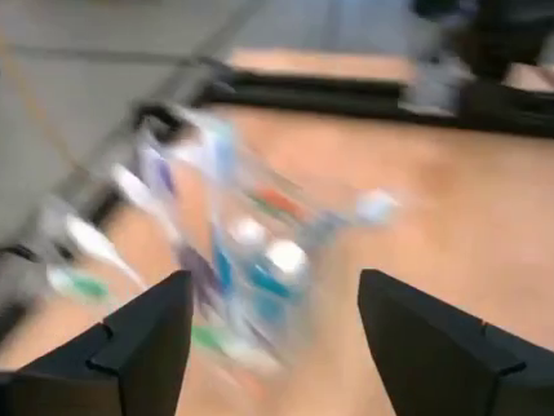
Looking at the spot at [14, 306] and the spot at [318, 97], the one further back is the spot at [318, 97].
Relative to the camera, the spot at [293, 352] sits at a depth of 334 millimeters.
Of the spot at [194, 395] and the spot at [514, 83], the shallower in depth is the spot at [194, 395].
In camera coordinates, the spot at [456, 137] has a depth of 517 millimeters.
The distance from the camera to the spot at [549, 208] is 424 millimeters.
